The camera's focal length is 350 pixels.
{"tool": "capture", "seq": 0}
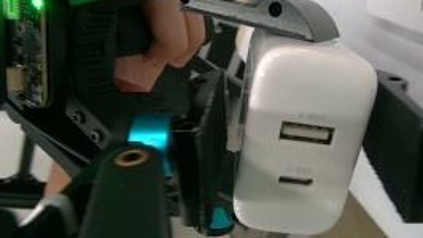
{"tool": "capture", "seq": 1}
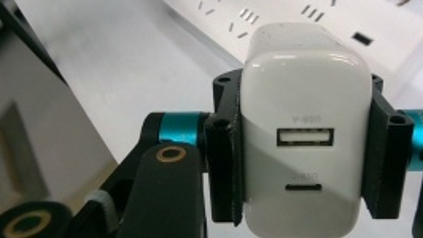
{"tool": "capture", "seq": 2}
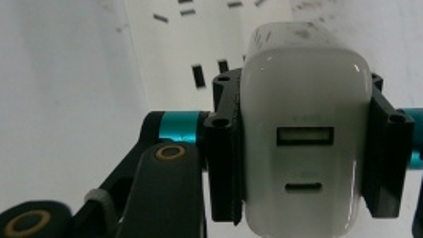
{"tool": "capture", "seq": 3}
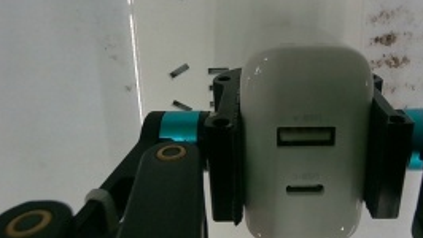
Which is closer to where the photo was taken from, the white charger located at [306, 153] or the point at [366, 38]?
the white charger located at [306, 153]
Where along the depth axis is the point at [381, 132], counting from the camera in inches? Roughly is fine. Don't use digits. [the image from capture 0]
four inches
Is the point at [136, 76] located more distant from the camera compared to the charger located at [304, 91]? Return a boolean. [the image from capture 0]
true
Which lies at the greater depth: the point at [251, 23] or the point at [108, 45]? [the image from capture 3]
the point at [108, 45]
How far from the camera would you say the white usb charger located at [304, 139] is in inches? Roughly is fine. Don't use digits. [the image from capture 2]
three inches
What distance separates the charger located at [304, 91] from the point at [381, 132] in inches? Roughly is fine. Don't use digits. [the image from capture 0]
one inch
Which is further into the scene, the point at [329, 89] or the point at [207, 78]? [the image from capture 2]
the point at [207, 78]
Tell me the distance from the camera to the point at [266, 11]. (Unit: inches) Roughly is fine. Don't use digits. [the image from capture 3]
five inches
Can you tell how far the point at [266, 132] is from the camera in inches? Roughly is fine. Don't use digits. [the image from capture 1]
three inches
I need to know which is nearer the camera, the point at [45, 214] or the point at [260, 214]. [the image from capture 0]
the point at [45, 214]
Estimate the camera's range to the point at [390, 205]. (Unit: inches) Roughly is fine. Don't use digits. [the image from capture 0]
nine inches
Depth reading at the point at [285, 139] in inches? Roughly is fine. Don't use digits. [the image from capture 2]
three inches
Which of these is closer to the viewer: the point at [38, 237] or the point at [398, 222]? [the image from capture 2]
the point at [38, 237]
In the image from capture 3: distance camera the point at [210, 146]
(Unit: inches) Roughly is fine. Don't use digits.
three inches
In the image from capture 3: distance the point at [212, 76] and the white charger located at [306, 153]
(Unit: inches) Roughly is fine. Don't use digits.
two inches
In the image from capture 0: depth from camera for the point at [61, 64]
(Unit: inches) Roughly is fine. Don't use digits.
five inches
